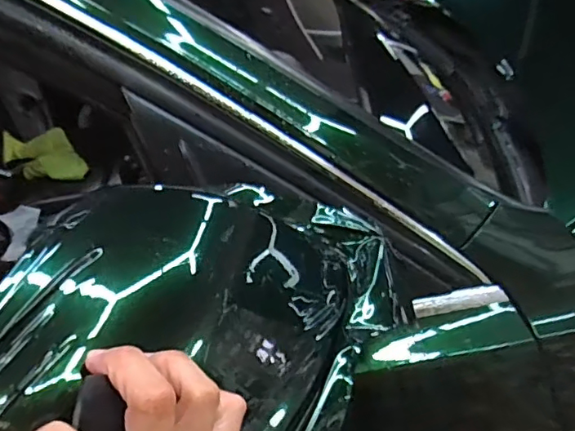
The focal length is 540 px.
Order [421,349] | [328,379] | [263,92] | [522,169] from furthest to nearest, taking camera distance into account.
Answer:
[522,169] → [421,349] → [263,92] → [328,379]

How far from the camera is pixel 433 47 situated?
1.179m

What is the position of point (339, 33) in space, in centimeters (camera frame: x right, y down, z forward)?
(14.2, -49.9, 147.3)

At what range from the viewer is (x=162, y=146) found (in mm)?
453

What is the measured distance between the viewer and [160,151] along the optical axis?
456 millimetres

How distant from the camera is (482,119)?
82.8cm

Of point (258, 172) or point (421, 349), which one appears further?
point (421, 349)

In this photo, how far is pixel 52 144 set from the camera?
1.848m

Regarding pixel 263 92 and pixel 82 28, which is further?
pixel 263 92

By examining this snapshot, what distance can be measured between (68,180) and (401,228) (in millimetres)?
1354

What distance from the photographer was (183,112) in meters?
0.462

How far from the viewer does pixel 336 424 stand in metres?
0.350

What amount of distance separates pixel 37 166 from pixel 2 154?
0.181 metres

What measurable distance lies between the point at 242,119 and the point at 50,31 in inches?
6.41

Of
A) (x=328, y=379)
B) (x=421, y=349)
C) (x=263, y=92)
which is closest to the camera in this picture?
(x=328, y=379)

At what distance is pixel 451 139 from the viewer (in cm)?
86.3

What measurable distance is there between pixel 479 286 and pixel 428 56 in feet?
2.457

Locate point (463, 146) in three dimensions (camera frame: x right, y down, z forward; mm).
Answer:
(272, -107, 823)

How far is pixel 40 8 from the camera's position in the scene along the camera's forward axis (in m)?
0.429

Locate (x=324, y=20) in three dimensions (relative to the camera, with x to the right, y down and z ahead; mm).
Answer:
(104, -545, 1510)

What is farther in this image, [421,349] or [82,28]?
[421,349]

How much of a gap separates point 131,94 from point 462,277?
36.7 cm

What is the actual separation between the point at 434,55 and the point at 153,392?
1.078 meters
